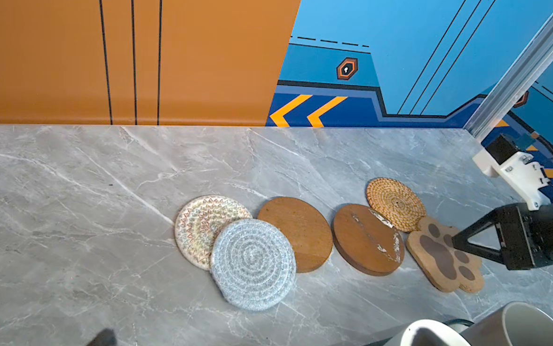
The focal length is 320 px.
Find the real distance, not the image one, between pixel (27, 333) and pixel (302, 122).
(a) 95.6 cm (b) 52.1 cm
b
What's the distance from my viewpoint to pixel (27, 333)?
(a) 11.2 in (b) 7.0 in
a
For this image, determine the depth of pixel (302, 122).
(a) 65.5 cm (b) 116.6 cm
a
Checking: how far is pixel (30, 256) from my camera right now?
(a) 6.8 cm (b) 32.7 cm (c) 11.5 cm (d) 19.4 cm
b
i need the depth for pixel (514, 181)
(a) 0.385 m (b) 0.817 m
a
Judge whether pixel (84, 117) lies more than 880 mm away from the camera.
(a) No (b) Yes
a
